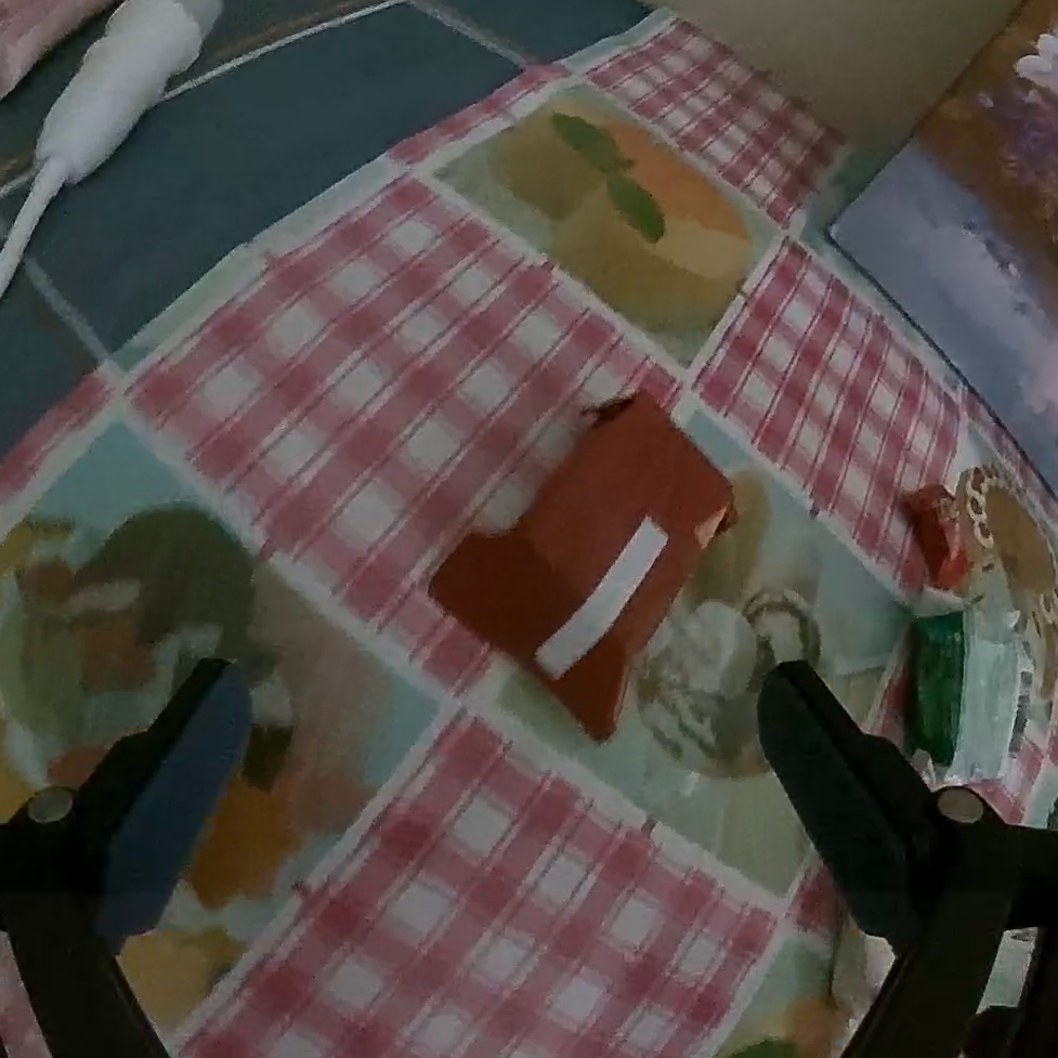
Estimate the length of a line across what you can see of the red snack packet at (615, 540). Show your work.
Actual span ~ 7.4 cm
Edge pixels: (515, 659), (697, 446)
Span in the image = sqrt((697 - 515)**2 + (659 - 446)**2) = 280 px
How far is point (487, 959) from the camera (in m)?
0.135
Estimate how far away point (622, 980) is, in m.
0.140
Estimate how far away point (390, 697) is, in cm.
15.4
